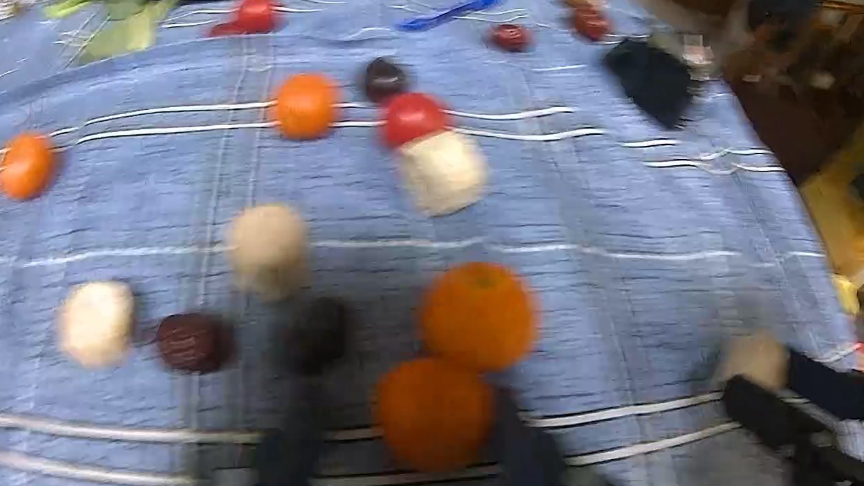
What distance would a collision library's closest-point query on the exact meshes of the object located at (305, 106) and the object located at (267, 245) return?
roughly 0.053 metres
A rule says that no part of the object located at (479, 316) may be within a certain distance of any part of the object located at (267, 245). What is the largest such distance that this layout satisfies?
roughly 0.040 metres
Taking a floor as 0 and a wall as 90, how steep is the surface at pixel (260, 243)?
roughly 12°
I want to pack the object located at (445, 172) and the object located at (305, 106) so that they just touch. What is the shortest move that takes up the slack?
roughly 0.041 metres
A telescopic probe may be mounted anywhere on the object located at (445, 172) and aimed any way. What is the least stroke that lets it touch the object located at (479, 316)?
roughly 0.033 metres
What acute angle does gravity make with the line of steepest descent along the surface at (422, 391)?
roughly 76°
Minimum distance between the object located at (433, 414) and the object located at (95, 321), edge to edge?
roughly 0.080 metres
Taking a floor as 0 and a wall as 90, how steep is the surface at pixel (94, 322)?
roughly 9°
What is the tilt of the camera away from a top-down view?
roughly 36°
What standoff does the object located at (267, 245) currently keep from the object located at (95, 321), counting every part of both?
roughly 0.036 metres
